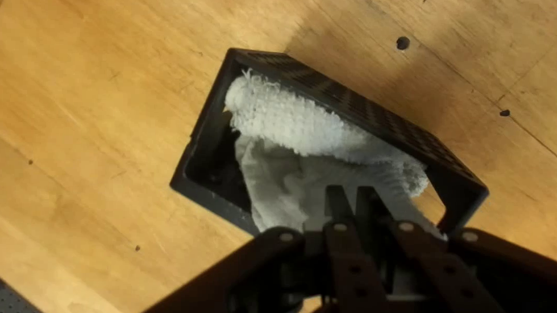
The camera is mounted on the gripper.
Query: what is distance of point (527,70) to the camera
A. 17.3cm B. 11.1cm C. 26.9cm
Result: C
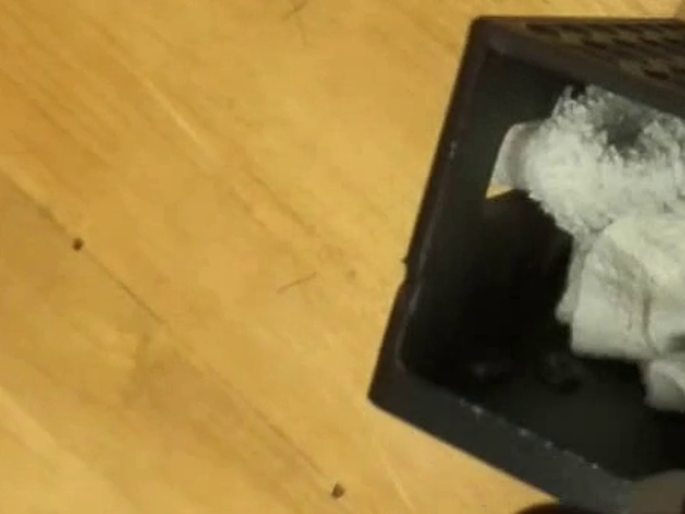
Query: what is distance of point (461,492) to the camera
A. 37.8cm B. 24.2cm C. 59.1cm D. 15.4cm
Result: A
